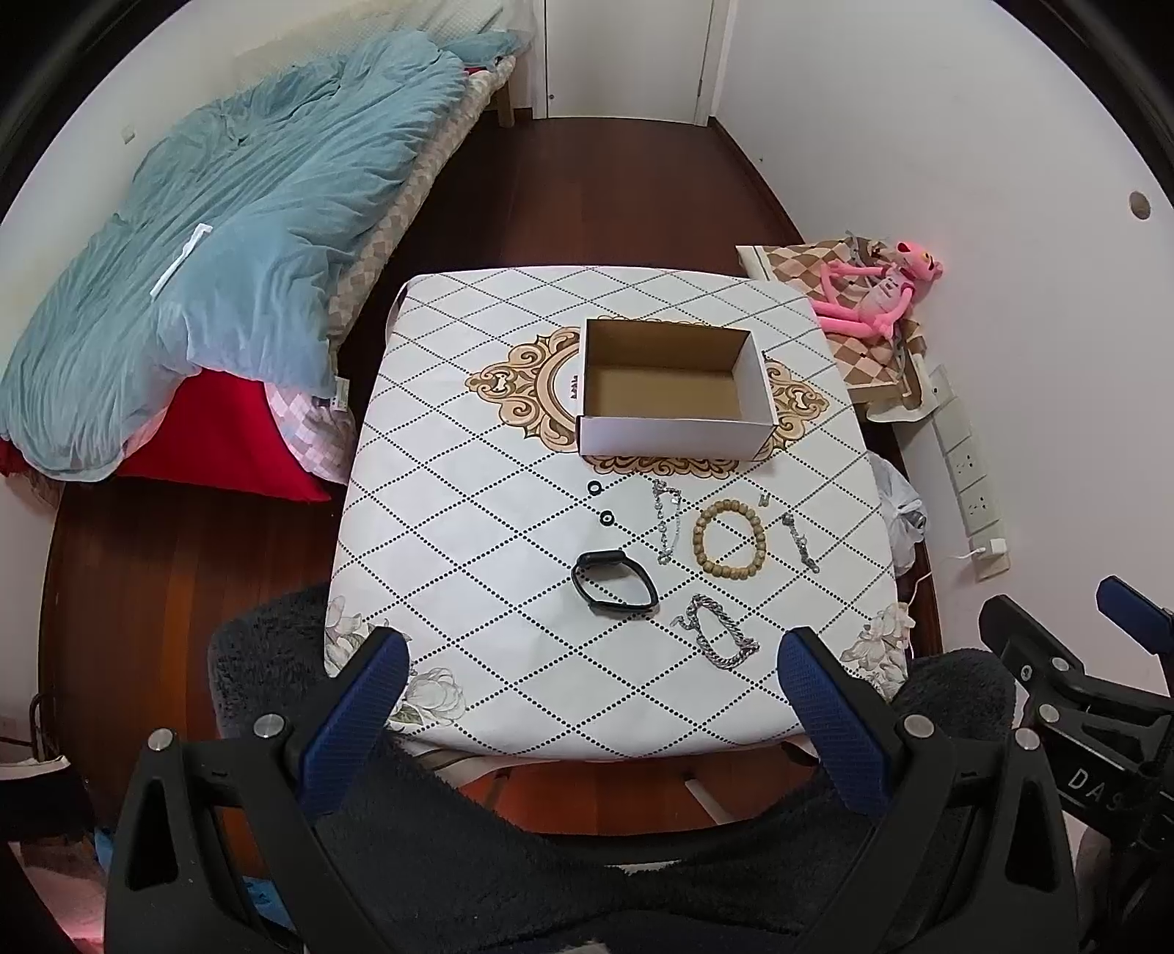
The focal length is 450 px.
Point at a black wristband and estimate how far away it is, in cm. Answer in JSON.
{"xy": [601, 558], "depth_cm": 37.3}
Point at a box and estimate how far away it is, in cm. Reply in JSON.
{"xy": [654, 389], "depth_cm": 47.2}
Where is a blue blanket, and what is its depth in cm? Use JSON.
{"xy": [295, 164], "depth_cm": 53.4}
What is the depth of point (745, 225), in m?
1.348
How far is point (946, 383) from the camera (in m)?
0.696
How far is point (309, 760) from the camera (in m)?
0.057
